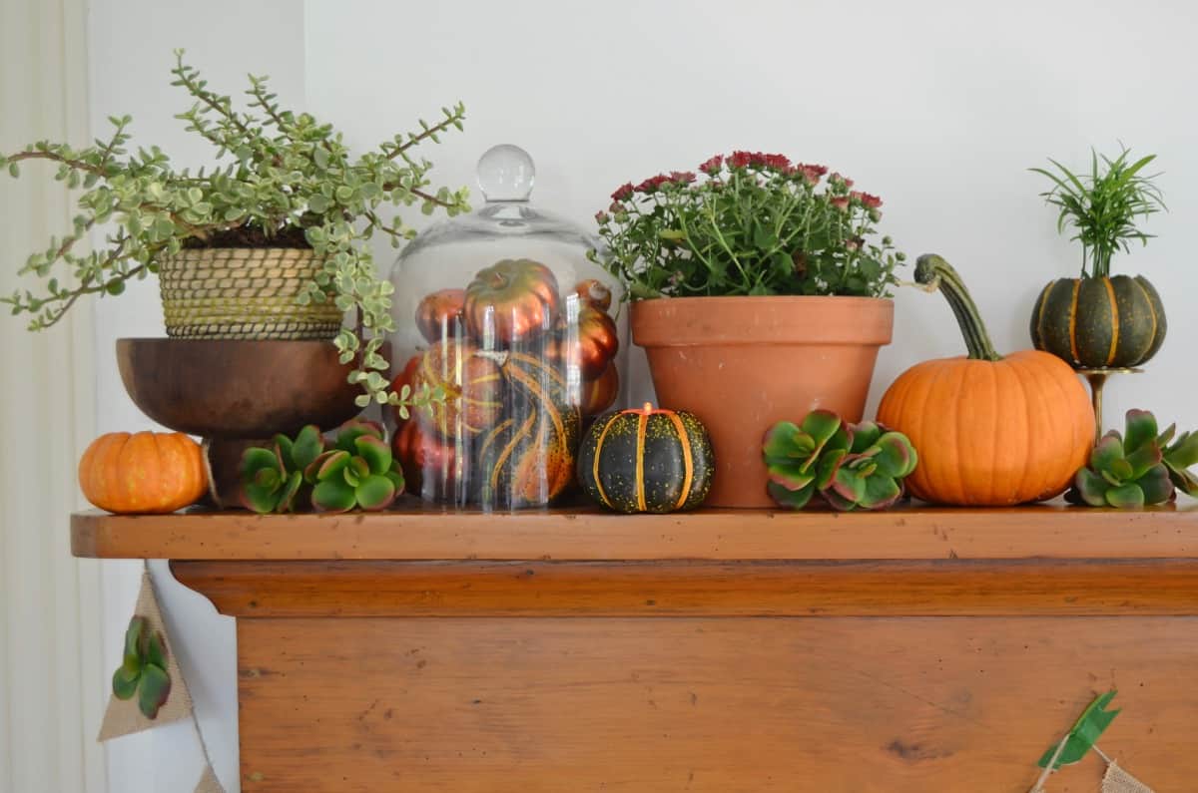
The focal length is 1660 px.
**Question:** How wide is the terracotta pot at (760,369) from the gripper's point of view in meters? Return JSON.
**Answer:** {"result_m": 0.18}

**Question:** Roughly how long would you say the glass cloche at (502,346) is in meters? Return JSON.
**Answer:** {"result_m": 0.28}

**Question:** narrower than 0.3 m, the glass cloche at (502,346)? Return JSON.
**Answer:** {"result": true}

